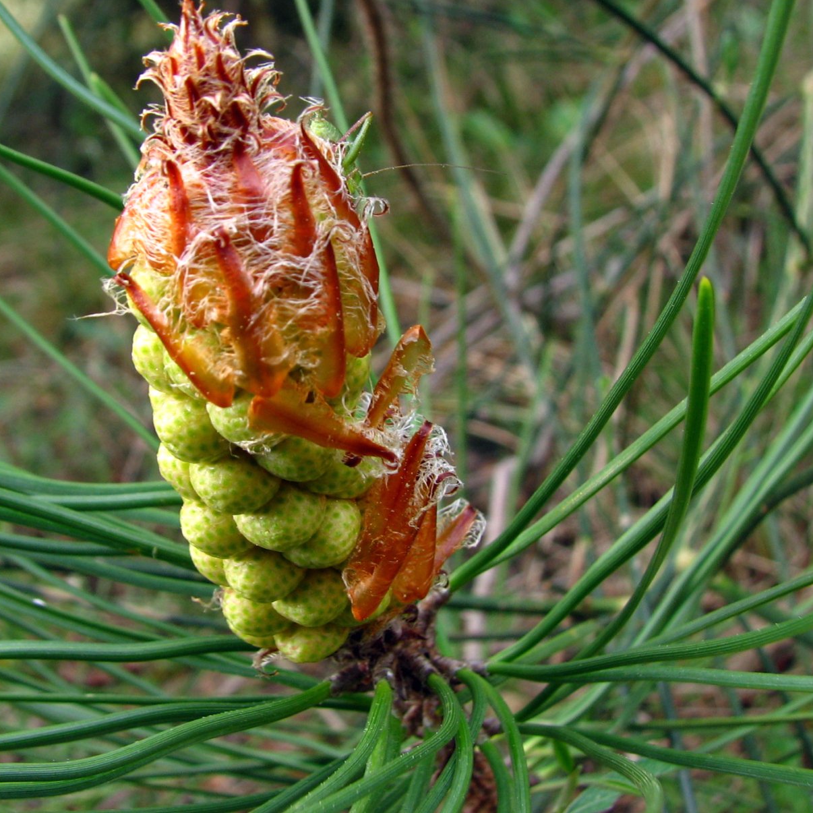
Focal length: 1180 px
Camera-to-pixel column 233, row 288 range? Answer: 9.9 cm
How far back from the lens is the pine cone at pixel column 274, row 358? Answer: 9.9 cm
Tell me if pixel column 278, row 520 is beyond 7.9 cm from the camera. Reply YES or NO. Answer: YES
Pixel column 216, row 137 is how far from the camera? Answer: 10.1 cm
